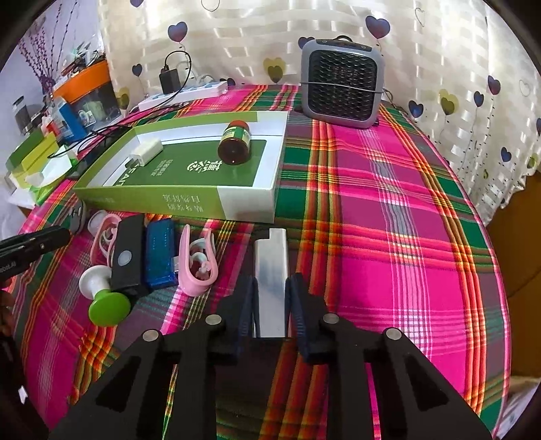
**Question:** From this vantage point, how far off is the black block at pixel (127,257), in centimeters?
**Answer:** Roughly 11.9 cm

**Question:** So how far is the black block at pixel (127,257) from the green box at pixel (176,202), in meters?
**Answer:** Roughly 0.058 m

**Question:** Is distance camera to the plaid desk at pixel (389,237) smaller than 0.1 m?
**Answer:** Nope

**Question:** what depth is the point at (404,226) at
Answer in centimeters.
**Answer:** Roughly 15.0 cm

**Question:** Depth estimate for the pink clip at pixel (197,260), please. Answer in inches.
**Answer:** Roughly 5.0 in

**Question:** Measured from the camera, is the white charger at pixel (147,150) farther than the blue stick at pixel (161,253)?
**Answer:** Yep

